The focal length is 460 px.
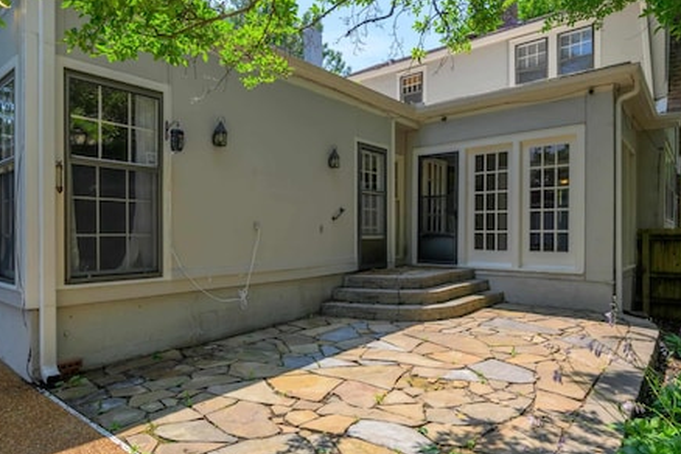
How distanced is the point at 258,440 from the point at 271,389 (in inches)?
34.5

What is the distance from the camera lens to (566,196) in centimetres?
676

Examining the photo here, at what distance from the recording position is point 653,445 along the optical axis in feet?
8.30

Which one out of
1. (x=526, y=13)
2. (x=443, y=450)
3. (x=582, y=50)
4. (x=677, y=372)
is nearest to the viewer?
(x=443, y=450)

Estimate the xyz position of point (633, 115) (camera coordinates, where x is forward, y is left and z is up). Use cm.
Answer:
(748, -476, 181)

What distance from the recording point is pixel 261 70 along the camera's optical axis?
4.62 metres

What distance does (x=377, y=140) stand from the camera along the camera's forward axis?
7.65 metres

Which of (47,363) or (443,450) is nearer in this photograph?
(443,450)

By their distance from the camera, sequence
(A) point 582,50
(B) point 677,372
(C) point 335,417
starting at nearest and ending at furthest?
(C) point 335,417 → (B) point 677,372 → (A) point 582,50

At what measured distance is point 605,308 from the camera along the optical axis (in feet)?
20.8

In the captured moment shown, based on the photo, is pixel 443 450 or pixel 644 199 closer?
pixel 443 450

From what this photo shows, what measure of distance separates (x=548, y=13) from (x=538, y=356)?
6059 millimetres

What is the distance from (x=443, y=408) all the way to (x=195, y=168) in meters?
3.45

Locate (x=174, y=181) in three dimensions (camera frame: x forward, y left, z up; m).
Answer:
(4.75, 1.73, 0.48)

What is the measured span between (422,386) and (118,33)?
348cm

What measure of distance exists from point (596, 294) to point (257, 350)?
186 inches

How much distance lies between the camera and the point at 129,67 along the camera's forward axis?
14.5 ft

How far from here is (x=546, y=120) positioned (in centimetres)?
685

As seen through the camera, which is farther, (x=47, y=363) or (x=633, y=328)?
(x=633, y=328)

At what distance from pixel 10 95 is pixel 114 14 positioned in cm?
212

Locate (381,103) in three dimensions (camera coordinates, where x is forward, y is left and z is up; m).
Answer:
(7.51, -0.67, 2.03)

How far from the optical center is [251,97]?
5.56 m

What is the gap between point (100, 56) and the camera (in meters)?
4.17
